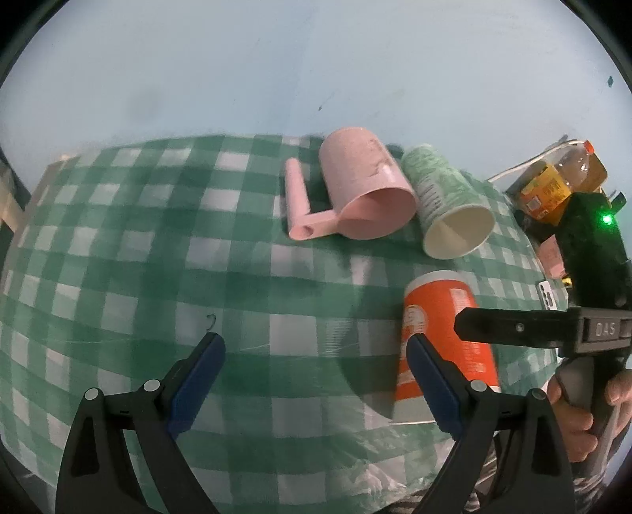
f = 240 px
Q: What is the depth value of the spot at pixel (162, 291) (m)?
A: 0.159
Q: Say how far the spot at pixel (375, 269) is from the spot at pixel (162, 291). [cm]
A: 18.3
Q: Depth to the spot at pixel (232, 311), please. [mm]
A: 169
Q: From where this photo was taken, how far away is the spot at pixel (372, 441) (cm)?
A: 14.9
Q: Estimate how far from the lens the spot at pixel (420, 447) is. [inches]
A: 6.0
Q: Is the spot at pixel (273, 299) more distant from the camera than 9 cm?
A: yep
